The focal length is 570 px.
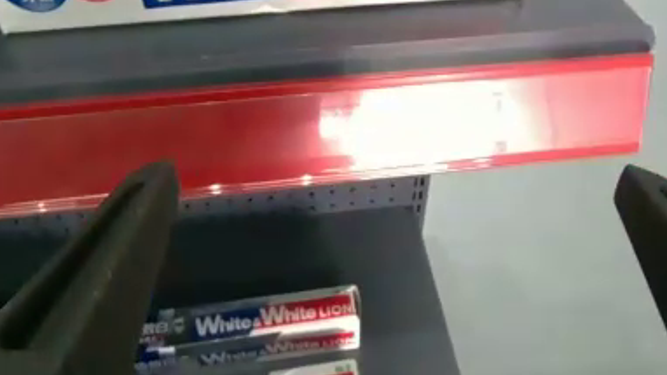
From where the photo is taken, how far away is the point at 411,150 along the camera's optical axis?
232 millimetres

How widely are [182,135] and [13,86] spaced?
61 mm

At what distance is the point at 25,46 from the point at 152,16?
0.049 meters

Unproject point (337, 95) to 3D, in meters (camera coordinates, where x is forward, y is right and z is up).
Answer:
(0.215, 0.002, 0.035)

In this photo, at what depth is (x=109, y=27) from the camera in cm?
23.2

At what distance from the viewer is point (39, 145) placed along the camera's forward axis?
210 millimetres

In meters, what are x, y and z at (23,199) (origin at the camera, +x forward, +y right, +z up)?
(0.220, -0.117, -0.005)

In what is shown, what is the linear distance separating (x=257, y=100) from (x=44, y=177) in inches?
3.31

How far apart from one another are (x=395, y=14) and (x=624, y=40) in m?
0.096

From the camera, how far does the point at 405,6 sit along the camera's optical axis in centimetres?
24.0

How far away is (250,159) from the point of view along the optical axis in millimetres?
223

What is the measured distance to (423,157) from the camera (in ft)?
0.770

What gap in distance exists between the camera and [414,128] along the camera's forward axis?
22.7 cm

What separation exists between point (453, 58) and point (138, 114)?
0.390 ft

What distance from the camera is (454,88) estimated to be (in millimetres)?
221

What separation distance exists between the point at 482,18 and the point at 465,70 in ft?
0.096

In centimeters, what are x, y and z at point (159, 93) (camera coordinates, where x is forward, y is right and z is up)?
(21.0, -6.3, 3.4)

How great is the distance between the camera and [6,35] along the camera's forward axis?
22.9 cm
